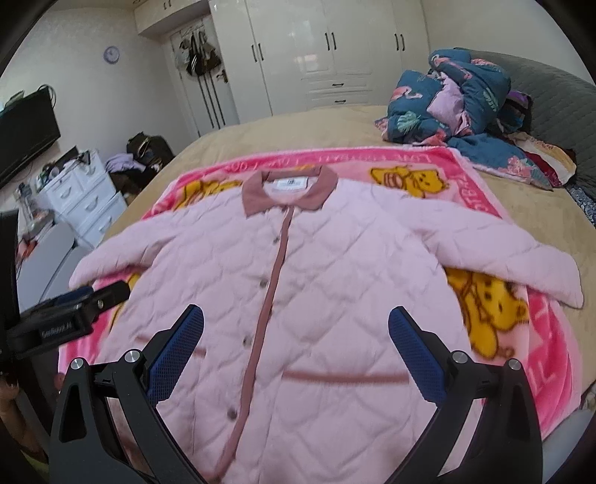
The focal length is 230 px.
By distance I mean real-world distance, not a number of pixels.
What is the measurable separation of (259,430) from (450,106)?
113.3cm

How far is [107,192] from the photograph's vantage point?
47.42 inches

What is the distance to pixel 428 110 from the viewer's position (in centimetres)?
69.0

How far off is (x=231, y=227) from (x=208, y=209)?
0.371 ft

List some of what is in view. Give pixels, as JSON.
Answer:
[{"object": "grey headboard", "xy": [559, 97]}]

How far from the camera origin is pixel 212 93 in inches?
96.98

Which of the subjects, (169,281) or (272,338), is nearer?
(272,338)

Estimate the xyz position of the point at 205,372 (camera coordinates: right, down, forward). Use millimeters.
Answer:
(-113, 159, 236)

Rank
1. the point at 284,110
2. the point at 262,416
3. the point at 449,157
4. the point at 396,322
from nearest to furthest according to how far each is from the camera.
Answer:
the point at 396,322 → the point at 262,416 → the point at 449,157 → the point at 284,110

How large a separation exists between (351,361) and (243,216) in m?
0.376

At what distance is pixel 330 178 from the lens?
1.724 feet

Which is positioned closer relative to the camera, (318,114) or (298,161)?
(298,161)

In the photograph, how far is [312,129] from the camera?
1.073 m

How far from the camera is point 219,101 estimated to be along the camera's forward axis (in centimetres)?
253.8

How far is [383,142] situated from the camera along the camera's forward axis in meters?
0.802

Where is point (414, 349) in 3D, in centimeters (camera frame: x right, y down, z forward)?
(4.9, 4.4, 7.9)

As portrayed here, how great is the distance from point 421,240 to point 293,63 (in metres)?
2.488

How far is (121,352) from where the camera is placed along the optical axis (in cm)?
26.4
